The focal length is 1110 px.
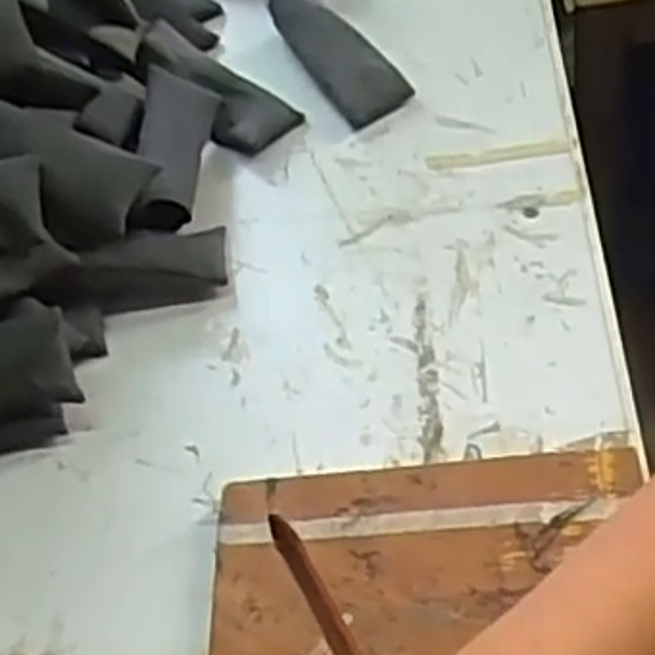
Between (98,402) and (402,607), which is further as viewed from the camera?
(98,402)

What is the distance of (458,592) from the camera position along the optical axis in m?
0.425

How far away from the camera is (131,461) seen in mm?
510

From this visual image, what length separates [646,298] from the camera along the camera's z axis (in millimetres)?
1077

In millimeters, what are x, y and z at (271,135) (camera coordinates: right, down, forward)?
(-30, -105, 623)

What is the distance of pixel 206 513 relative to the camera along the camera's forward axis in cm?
47.8

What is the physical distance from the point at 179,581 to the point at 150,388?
10.6cm

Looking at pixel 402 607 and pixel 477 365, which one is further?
pixel 477 365

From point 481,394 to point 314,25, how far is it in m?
0.256

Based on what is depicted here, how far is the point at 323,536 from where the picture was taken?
45.4 cm

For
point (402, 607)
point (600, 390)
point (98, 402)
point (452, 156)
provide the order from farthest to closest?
point (452, 156), point (98, 402), point (600, 390), point (402, 607)

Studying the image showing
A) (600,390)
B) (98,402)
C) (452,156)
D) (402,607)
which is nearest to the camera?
(402,607)

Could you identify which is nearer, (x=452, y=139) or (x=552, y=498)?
(x=552, y=498)

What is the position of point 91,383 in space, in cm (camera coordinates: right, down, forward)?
(-11.2, 2.7, 53.7)

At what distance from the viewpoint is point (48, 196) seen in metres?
0.531

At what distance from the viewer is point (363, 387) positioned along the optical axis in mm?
515

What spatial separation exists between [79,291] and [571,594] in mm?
355

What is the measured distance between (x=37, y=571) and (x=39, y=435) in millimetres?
69

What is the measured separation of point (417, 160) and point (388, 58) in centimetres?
7.7

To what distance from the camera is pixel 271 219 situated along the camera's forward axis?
595 millimetres

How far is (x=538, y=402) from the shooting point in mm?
489

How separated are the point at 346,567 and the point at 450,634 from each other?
0.169 ft

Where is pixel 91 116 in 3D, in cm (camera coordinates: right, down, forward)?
(-12.2, -10.9, 59.8)
